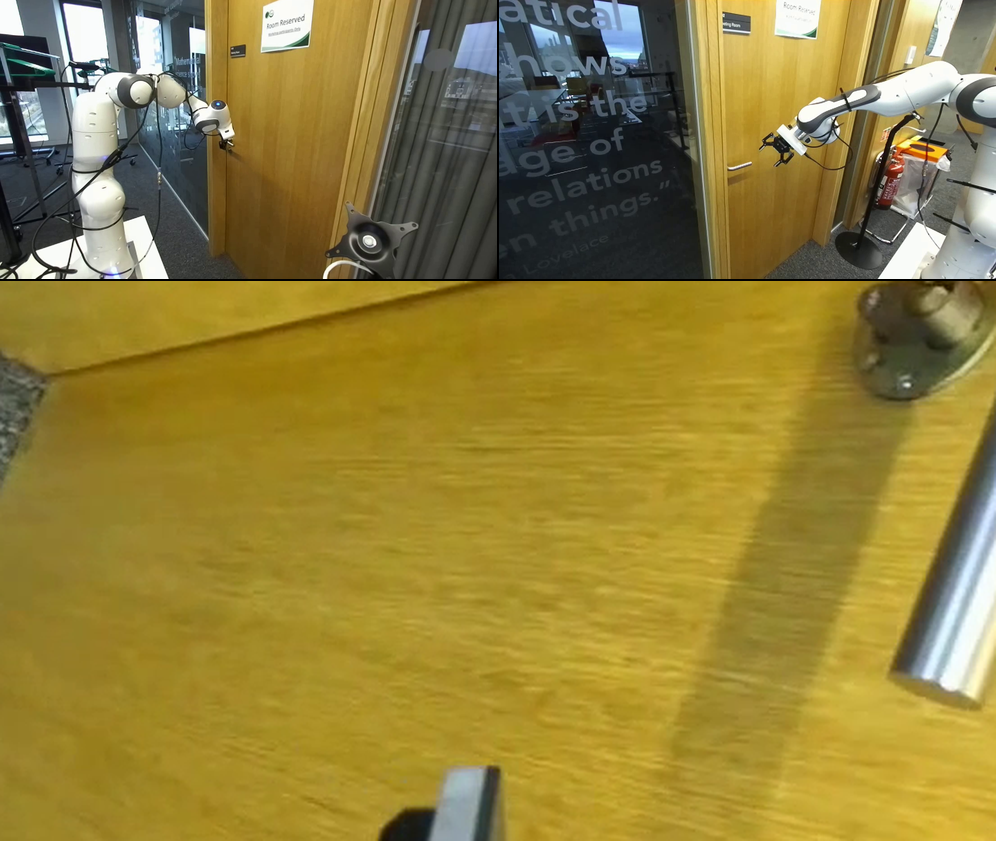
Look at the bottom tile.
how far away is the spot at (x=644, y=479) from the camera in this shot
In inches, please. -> 16.4 inches
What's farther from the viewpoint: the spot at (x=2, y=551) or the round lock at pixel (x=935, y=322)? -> The spot at (x=2, y=551)
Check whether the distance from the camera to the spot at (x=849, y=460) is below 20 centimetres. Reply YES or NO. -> NO
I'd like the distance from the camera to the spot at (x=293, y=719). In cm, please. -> 53.0 centimetres
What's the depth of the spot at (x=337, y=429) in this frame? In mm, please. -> 623 millimetres
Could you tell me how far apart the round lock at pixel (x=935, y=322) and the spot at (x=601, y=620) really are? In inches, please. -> 5.5 inches
